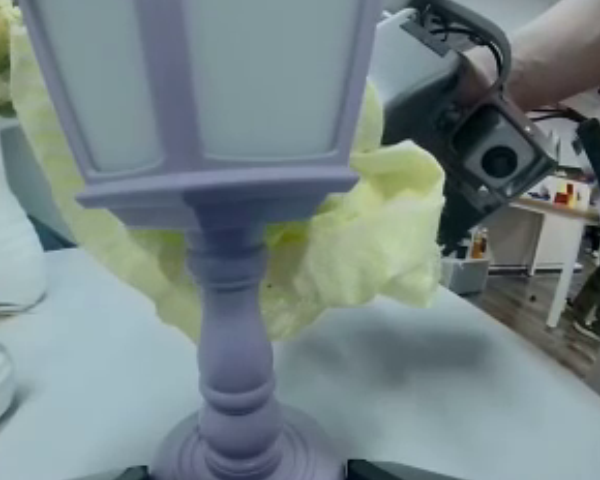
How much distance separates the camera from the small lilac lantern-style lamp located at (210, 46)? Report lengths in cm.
3.7 centimetres
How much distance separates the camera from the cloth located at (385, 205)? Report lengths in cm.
8.7 centimetres
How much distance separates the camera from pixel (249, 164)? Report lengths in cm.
4.3 centimetres
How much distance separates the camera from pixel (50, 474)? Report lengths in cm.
8.3 centimetres
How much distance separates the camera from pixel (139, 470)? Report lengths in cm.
6.6 centimetres
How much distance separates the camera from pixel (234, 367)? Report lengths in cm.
6.2 centimetres
